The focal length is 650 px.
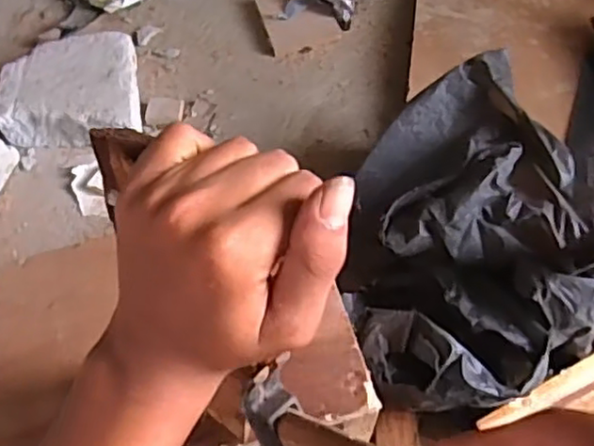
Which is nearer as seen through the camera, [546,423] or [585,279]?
[546,423]

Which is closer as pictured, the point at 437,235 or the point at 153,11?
the point at 437,235

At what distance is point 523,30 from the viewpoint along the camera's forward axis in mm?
983

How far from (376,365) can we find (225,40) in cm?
60.4

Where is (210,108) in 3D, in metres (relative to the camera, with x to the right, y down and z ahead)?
(-0.129, -0.171, 0.945)

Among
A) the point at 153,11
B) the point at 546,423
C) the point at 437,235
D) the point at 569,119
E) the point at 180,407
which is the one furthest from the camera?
the point at 153,11

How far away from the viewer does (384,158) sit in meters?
0.802

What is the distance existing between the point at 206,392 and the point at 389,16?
887mm

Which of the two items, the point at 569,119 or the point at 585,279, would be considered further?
the point at 569,119

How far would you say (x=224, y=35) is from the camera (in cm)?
104.4

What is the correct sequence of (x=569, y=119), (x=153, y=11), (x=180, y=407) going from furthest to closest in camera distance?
(x=153, y=11)
(x=569, y=119)
(x=180, y=407)

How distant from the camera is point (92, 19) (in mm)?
1034

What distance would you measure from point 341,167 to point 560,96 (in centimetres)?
33.8

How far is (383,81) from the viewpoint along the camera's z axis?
3.230 feet

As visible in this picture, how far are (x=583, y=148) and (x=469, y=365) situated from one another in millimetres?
468

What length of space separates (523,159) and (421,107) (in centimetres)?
13.8

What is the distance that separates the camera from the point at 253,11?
3.426 ft

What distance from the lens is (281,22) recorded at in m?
1.008

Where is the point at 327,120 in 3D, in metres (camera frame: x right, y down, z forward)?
(0.044, -0.152, 0.946)

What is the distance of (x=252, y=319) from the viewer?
24.4 cm

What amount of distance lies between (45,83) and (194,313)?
800mm

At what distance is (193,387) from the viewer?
27.4 centimetres

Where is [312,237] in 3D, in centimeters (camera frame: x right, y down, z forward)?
(0.5, 0.5, 23.6)
